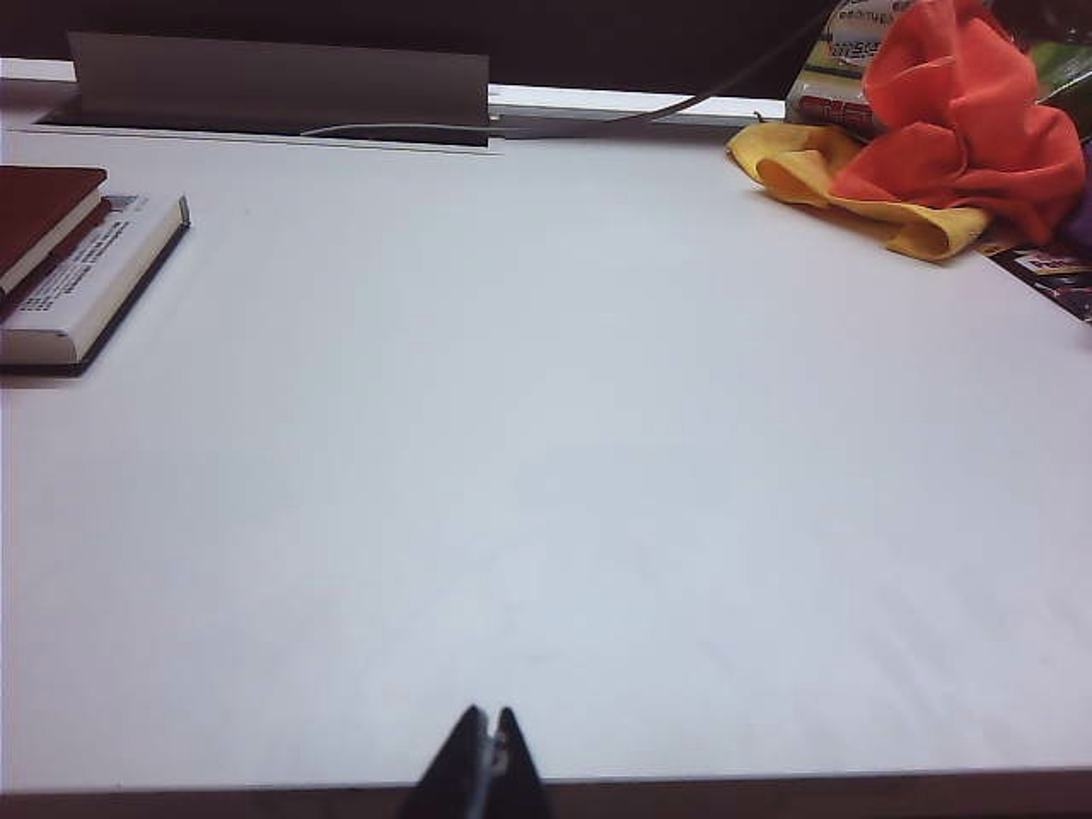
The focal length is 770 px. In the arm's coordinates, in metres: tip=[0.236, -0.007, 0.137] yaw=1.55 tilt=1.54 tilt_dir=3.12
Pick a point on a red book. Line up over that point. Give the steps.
Red book: at (38, 205)
Going straight down, the gripper lands: below the picture
Offset right in the picture ≈ -0.259 m
Offset up in the picture ≈ 0.318 m
Picture right, in the arm's axes = (cos(yaw), sin(yaw)) = (cos(1.55), sin(1.55)) = (0.021, 1.000)
Picture up, in the arm's axes = (-sin(yaw), cos(yaw)) = (-1.000, 0.021)
Move = offset right × picture right + offset up × picture up = -0.259 × (0.021, 1.000) + 0.318 × (-1.000, 0.021) = (-0.323, -0.252) m
New position = tip + move = (0.236, -0.007) + (-0.323, -0.252) = (-0.087, -0.259) m
Distance to move = √((-0.323)² + (-0.252)²) = 0.410 m
Lined up before the move (within 0.02 m)? 0.410 ≥ 0.02, so no
